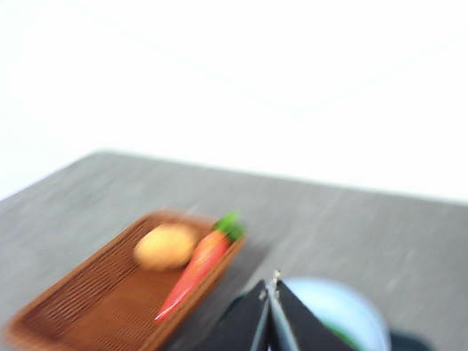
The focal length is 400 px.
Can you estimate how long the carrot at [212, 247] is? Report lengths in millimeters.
154 mm
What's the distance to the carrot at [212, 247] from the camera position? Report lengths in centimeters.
56.3 cm
